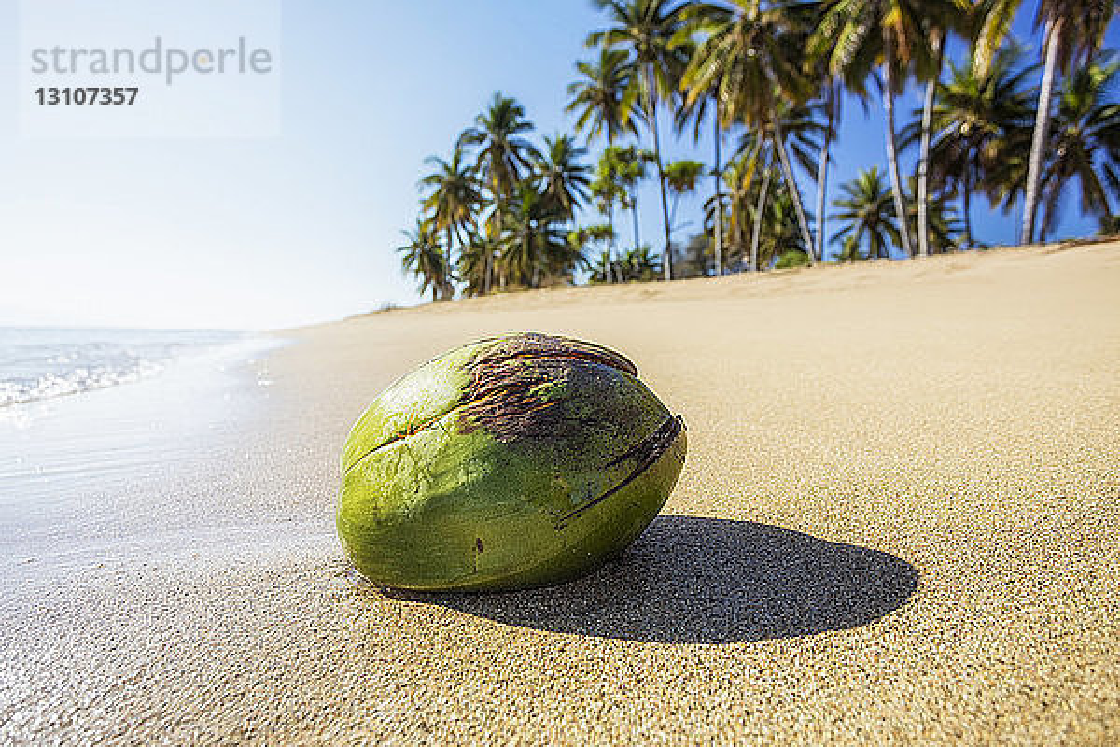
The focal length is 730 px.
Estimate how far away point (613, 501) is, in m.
0.47
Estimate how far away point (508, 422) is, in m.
0.47
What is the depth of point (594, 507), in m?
0.46
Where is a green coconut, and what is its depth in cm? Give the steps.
Location: (506, 465)
Endpoints: (338, 514), (678, 417)
Size in the image = √((678 - 338)² + (514 - 417)²) = 354 px
Real size ≈ 23.0 cm
Distance = focal length · real size / size in the image = 730 · 23.0 / 354 = 47.4 cm
